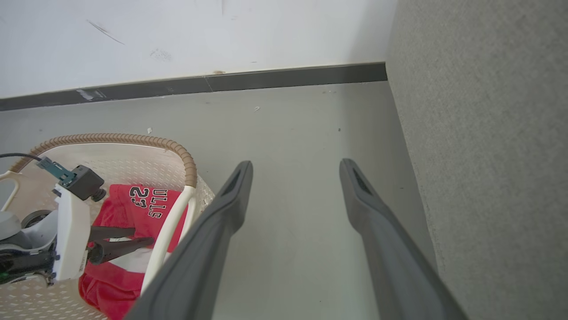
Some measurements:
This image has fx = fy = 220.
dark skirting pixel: (266, 82)
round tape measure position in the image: can't see any round tape measure
